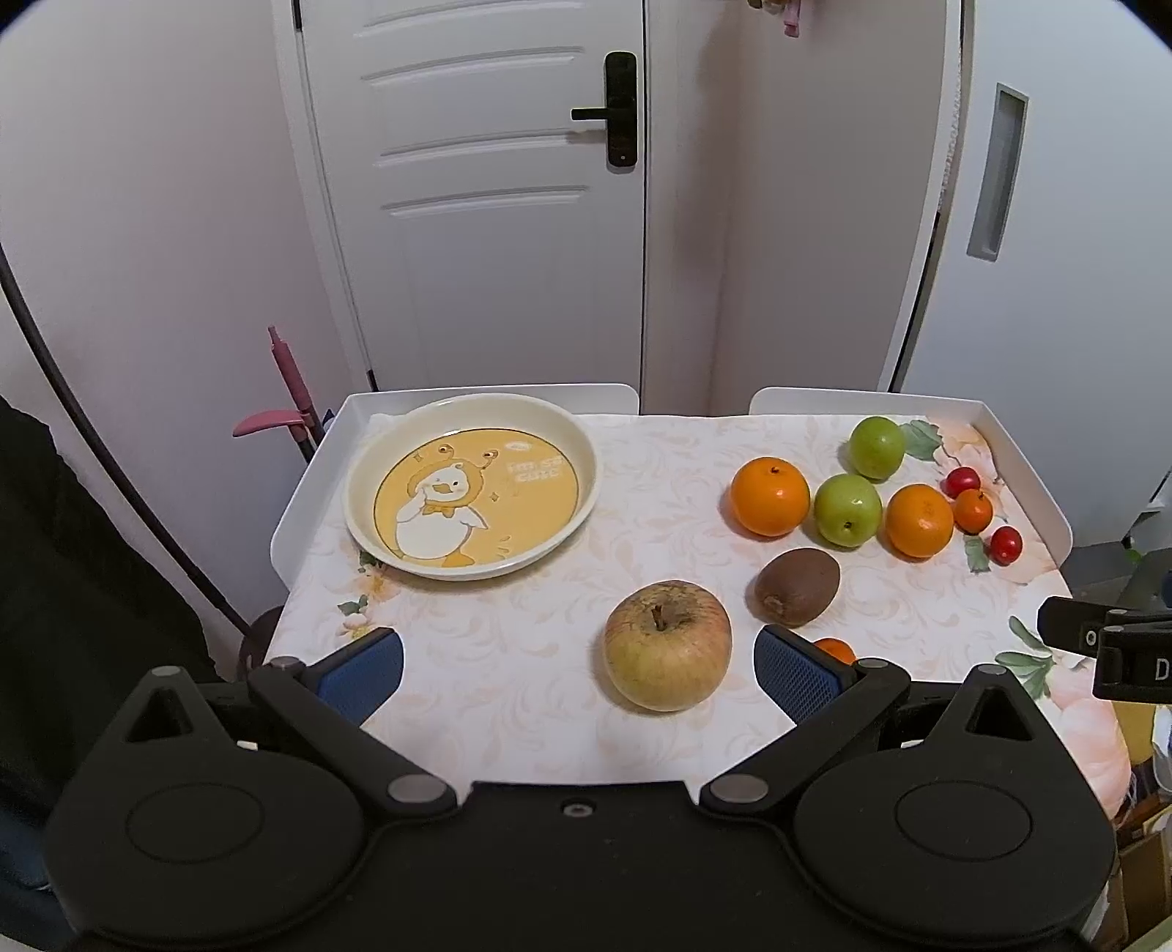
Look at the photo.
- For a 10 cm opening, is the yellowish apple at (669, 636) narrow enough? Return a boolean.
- true
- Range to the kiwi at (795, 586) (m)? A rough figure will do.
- 0.32 m
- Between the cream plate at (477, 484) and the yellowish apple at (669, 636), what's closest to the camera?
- the yellowish apple
